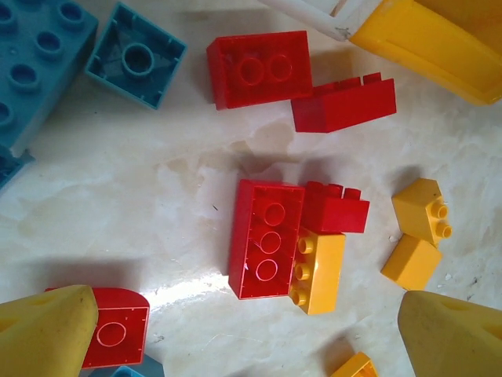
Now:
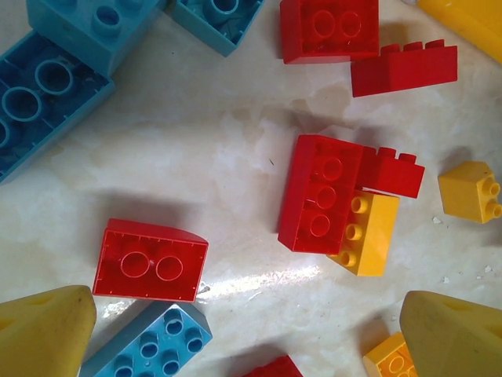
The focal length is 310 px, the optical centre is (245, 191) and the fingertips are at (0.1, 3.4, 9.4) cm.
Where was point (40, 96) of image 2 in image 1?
out of view
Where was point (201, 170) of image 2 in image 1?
[140, 226]
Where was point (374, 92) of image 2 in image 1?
[314, 130]
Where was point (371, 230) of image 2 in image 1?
[318, 269]
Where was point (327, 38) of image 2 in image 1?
[256, 85]
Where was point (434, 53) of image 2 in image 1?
[371, 89]
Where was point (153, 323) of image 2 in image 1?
out of view
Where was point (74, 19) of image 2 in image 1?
out of view
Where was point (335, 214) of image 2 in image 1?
[281, 256]
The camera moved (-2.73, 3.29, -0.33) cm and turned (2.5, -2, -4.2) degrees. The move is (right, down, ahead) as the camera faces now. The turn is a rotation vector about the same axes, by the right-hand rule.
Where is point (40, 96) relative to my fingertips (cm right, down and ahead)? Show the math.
Same point in image 1: out of view, so can't triangulate
Estimated depth ≈ 12.0 cm
Right of the camera ≈ -8.1 cm
Down from the camera ≈ -3.7 cm
Offset = (right, down, depth) − fingertips = (-8.1, -3.7, 12.0) − (0.1, 3.4, 9.4) = (-8.2, -7.1, 2.6) cm
Between the fingers? no
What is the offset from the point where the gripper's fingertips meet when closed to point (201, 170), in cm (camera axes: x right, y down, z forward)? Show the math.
Same point in image 1: (140, 226)
Lens distortion: small
Without the rotation = (140, 226) rotated by (-2.5, 2, 4.2) degrees = (149, 232)
Parallax in y = 232 − 170 = 62 px
Pixels from centre = 232 − 191 = 41 px
Depth = (focal length × move down − pixels from centre × move ahead) ÷ parallax = (310 × 3.29 − 41 × (-0.33)) ÷ 62 = (1019.9 − (-13.53)) ÷ 62 = 1033.43 ÷ 62 = 16.7 cm
Right of the camera = (x − centre x) × depth ÷ focal length = (201 − 245) × 16.7 ÷ 310 = -2.4 cm
Down from the camera = (y − centre y) × depth ÷ focal length = (170 − 191) × 16.7 ÷ 310 = -1.1 cm
Offset = (right, down, depth) − fingertips = (-2.4, -1.1, 16.7) − (0.1, 3.4, 9.4) = (-2.5, -4.5, 7.3) cm
Between the fingers? no
